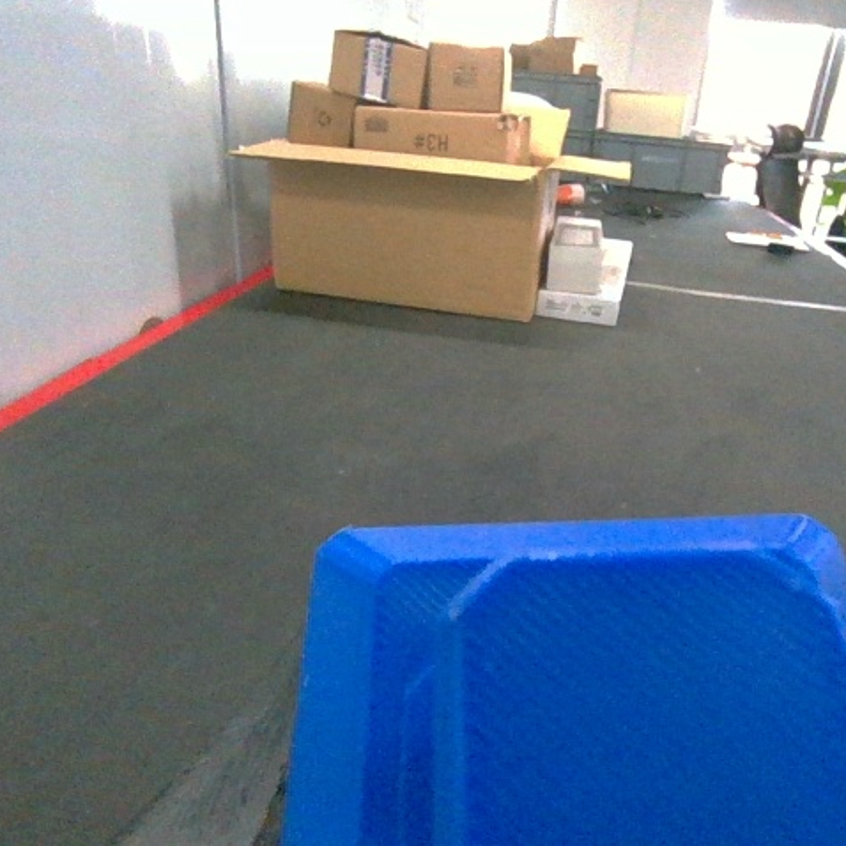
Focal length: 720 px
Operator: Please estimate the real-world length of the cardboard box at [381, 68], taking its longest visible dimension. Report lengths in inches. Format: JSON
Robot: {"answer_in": 5.9}
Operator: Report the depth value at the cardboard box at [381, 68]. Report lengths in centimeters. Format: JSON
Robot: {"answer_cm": 113.4}
